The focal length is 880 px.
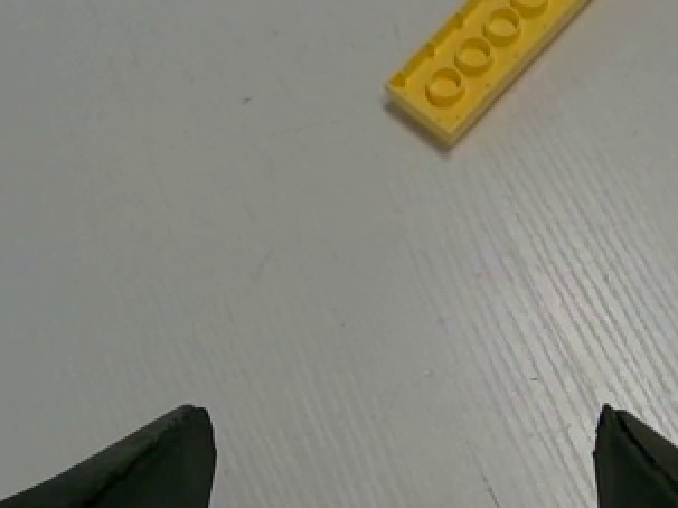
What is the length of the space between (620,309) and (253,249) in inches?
5.15

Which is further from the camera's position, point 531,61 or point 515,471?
point 531,61

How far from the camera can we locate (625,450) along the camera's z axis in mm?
124

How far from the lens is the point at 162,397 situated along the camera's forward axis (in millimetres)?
307

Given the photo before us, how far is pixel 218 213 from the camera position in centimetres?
32.8

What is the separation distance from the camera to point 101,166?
0.34 metres

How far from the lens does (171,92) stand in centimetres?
34.9

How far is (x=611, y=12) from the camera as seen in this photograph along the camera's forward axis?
0.33 m

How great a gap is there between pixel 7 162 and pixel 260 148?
9.7cm

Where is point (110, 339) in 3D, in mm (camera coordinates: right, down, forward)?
(-80, 30, 318)

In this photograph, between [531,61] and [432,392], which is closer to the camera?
[432,392]

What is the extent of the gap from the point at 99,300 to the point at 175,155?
61 millimetres

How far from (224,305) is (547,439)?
12.1 centimetres

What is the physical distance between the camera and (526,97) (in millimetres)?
324

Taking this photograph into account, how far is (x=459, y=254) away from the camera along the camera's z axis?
0.31 m

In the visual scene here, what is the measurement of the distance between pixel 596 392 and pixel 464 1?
0.522ft

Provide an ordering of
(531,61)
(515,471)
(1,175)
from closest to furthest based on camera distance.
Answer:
1. (515,471)
2. (531,61)
3. (1,175)

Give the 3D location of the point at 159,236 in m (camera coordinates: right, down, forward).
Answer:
(-0.064, -0.006, 0.328)

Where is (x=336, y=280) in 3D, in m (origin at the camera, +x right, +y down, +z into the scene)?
(0.000, 0.010, 0.311)

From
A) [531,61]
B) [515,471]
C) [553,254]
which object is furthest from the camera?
[531,61]

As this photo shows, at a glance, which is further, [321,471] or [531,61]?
[531,61]

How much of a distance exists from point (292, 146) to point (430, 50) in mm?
62

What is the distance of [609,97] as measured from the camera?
31.9 centimetres
